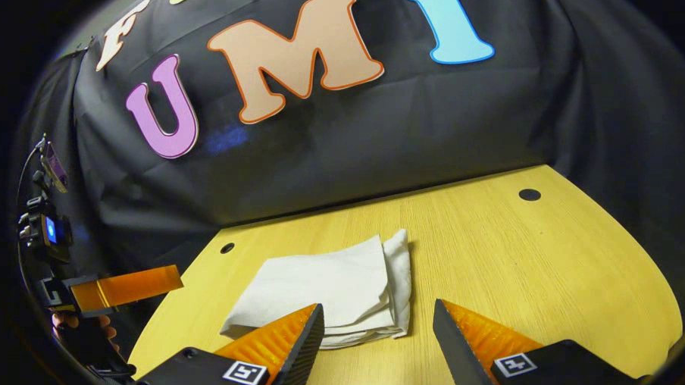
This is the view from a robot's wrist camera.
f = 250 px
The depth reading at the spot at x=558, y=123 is 0.442 m.
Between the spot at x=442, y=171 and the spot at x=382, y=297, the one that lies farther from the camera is the spot at x=442, y=171.
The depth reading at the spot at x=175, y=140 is 0.581 m.
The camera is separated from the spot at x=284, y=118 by 0.561 m.
